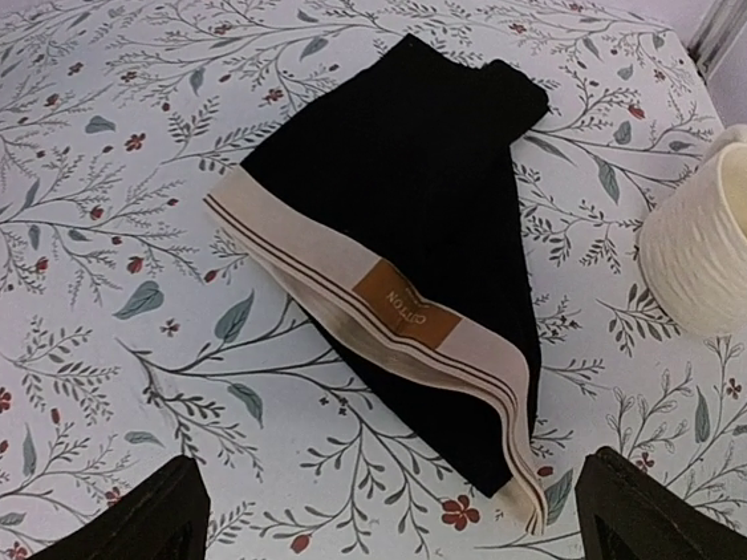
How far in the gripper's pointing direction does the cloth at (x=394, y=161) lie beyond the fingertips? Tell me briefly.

Around 20.4 centimetres forward.

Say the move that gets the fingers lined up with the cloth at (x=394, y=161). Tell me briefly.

About 0.4 centimetres right and 2.2 centimetres up.

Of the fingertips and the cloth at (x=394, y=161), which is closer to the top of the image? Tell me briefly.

The cloth at (x=394, y=161) is closer to the top edge than the fingertips.

